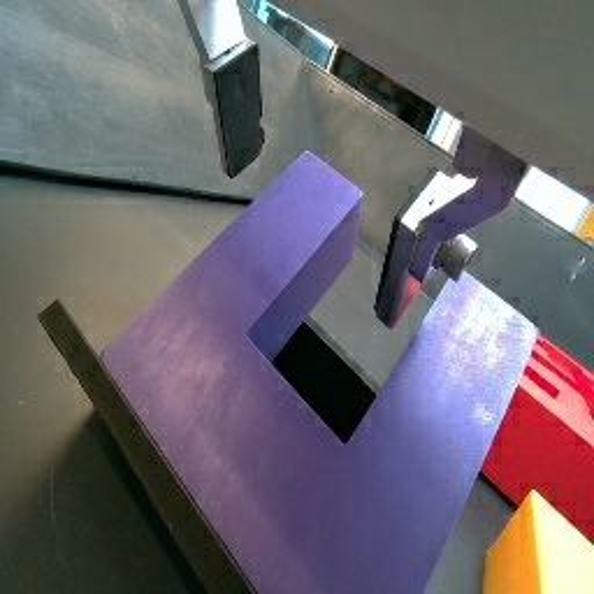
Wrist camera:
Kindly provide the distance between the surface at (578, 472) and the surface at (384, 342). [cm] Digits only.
15.0

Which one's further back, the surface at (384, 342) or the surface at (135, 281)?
surface at (384, 342)

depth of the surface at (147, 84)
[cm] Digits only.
31.3

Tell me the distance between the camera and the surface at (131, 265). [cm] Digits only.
21.6

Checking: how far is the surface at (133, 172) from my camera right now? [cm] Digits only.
28.6

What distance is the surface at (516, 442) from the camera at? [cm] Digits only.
22.5

